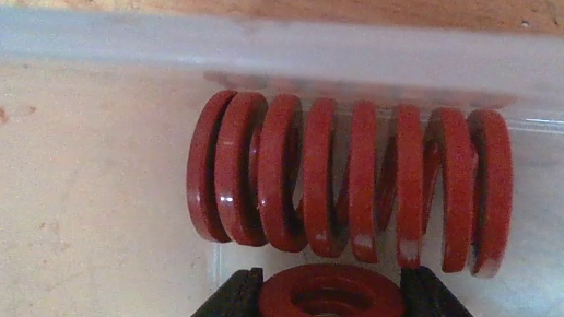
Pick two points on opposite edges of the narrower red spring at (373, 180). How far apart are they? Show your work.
True size ≈ 6.1 cm
Endpoints: (188, 160), (511, 195)
Size in the image = √((511 - 188)² + (195 - 160)²) = 325 px
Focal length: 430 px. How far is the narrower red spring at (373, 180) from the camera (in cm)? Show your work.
Distance = focal length · true size / size in the image = 430 · 6.1 / 325 = 8.1 cm
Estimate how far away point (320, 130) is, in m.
0.08
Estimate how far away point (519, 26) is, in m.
0.09
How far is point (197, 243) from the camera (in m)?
0.11
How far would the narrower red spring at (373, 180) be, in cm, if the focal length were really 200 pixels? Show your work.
Distance = focal length · true size / size in the image = 200 · 6.1 / 325 = 3.8 cm
